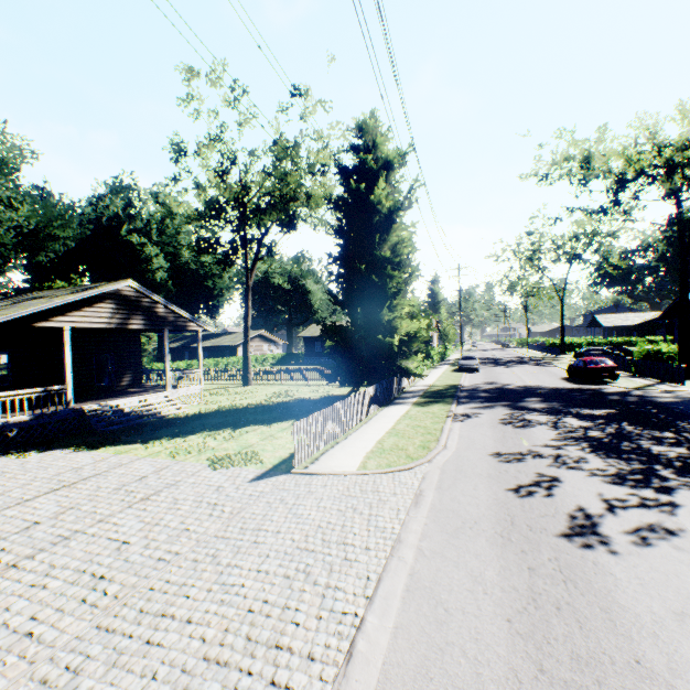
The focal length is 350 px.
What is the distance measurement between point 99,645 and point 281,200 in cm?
2842

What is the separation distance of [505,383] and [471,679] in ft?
79.7

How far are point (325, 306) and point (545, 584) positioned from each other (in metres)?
72.7

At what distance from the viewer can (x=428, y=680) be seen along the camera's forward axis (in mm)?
3506

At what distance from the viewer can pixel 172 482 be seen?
904cm

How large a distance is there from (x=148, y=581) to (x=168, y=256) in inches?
1980

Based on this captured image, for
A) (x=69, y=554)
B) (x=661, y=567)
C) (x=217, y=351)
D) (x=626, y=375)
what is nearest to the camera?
(x=661, y=567)

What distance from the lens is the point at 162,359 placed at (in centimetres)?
5418

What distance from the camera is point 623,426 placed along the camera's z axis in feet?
41.6

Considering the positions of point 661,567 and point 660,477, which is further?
point 660,477

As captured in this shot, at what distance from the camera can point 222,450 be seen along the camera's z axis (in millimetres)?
11653

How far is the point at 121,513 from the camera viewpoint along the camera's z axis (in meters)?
7.43

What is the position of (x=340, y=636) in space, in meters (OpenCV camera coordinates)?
(-0.06, 3.36, 4.04)

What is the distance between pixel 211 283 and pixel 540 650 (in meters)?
49.5

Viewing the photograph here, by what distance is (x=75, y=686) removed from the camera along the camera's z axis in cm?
358

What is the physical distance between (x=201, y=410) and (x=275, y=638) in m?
16.5

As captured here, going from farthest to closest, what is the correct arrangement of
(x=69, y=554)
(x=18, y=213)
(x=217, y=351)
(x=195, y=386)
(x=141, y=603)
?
1. (x=217, y=351)
2. (x=18, y=213)
3. (x=195, y=386)
4. (x=69, y=554)
5. (x=141, y=603)

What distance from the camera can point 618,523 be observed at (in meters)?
6.28

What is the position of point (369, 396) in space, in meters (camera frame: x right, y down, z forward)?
(1.13, 2.35, 16.12)

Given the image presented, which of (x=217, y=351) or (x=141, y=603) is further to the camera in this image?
(x=217, y=351)

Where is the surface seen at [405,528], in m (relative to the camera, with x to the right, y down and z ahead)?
(1.08, 3.30, 6.32)

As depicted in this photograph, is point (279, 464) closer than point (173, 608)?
No

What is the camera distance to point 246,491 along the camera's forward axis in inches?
327
